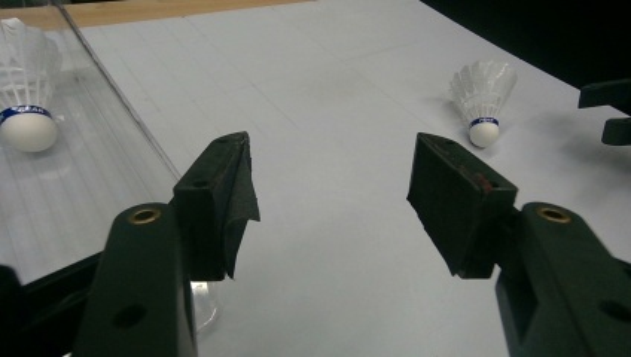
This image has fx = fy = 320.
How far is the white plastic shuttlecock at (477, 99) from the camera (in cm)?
30.8
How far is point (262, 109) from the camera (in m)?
0.290
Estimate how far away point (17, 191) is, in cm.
19.3
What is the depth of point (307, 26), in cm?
42.1
